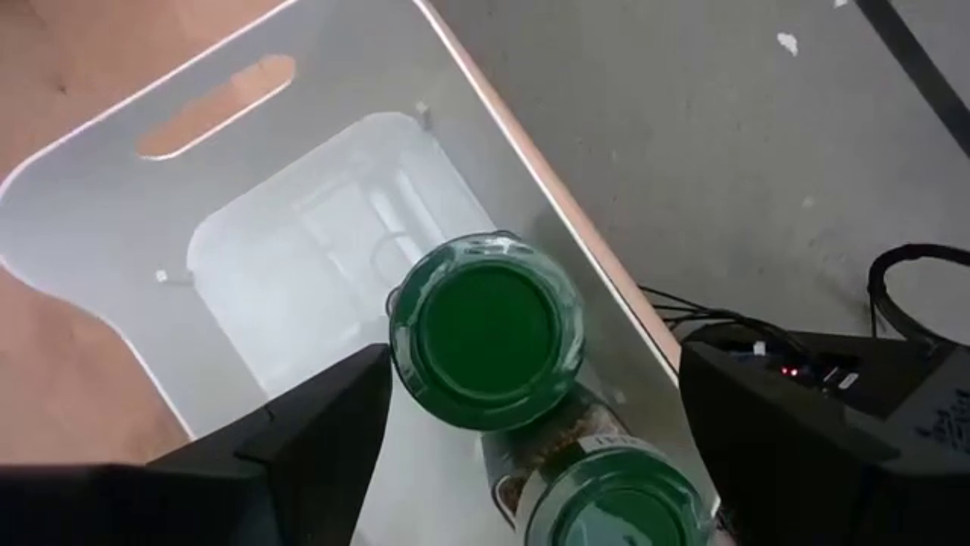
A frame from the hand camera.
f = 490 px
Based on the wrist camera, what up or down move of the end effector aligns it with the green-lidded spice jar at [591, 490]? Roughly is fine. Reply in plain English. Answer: Roughly 2 centimetres down.
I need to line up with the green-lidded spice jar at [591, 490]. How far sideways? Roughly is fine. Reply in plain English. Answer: Roughly 1 centimetre right for the green-lidded spice jar at [591, 490].
